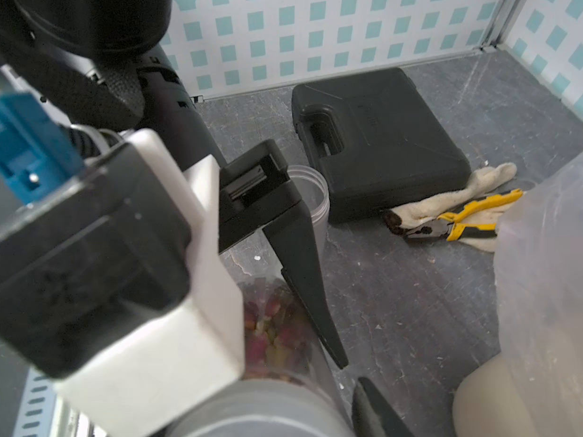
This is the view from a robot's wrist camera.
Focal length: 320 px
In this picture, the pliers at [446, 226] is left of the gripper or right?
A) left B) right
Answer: B
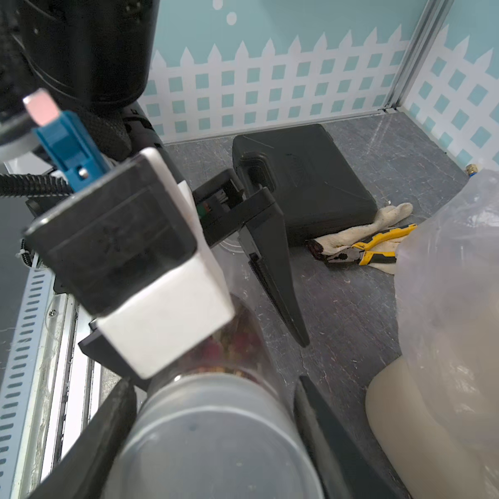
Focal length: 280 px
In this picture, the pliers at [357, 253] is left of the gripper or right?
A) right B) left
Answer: A
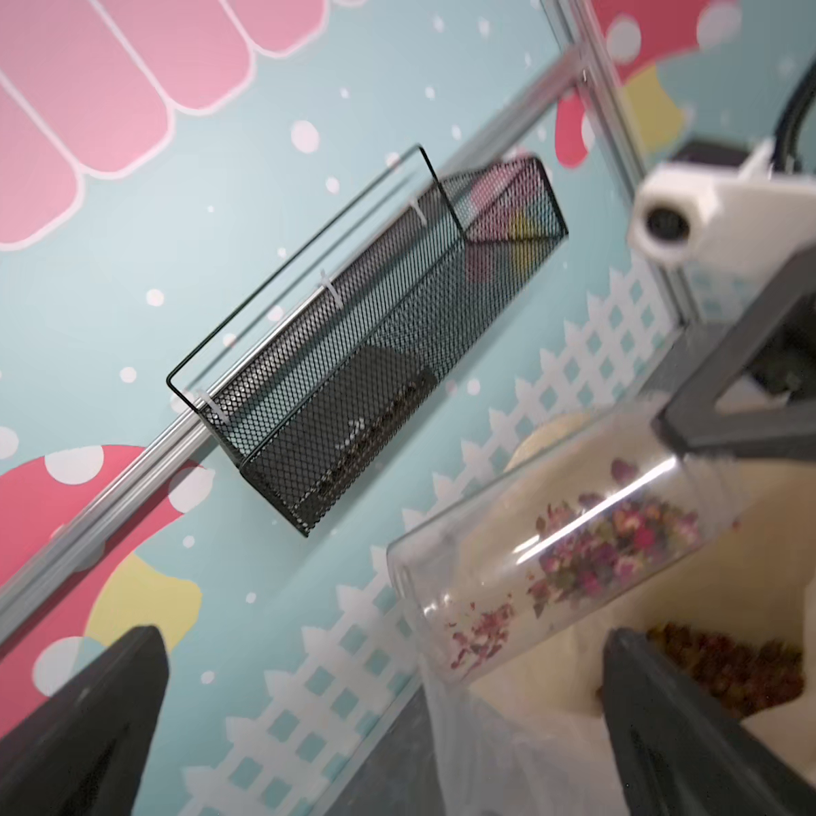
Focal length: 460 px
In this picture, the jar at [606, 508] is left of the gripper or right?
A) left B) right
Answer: B
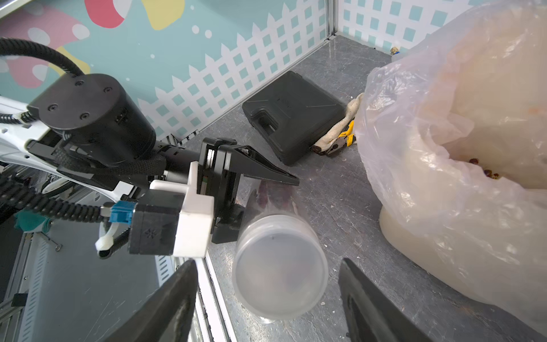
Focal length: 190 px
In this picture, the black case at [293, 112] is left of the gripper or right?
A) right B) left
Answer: A
